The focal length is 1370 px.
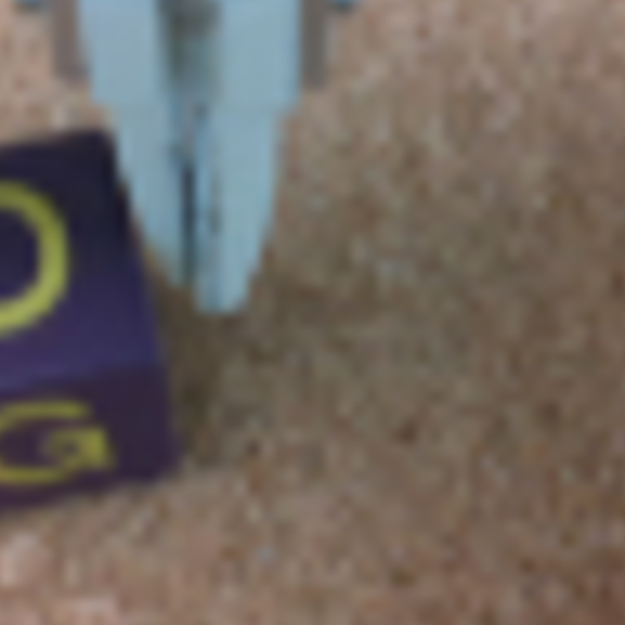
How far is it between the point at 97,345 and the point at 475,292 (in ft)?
0.220

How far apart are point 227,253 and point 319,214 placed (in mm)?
28

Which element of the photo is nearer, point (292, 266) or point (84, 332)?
point (84, 332)

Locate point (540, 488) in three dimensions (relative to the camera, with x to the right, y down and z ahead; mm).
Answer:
(31, 24, 190)

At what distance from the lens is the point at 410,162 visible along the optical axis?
0.217 metres

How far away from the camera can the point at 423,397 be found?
197 mm

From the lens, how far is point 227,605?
0.599 ft

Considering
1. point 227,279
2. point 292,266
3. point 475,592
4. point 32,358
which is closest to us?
point 32,358

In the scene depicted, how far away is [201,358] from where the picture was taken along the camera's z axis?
20.0 cm

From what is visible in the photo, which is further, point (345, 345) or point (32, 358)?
point (345, 345)

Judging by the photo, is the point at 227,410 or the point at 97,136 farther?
the point at 227,410

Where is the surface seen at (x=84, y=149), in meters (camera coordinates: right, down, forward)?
(-0.029, -0.021, 0.172)

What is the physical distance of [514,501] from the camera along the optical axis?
19.0 centimetres

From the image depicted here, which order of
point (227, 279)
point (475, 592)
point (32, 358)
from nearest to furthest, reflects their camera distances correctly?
point (32, 358), point (475, 592), point (227, 279)

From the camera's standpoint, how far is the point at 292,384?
198mm

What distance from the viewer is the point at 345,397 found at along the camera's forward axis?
0.197m

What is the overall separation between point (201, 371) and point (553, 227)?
0.058m

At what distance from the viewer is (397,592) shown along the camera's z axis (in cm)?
18.4

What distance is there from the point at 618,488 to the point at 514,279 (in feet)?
0.113

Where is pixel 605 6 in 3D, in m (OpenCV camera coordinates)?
(0.049, -0.052, 0.232)

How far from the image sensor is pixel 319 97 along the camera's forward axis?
222 millimetres

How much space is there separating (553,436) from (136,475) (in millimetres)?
58
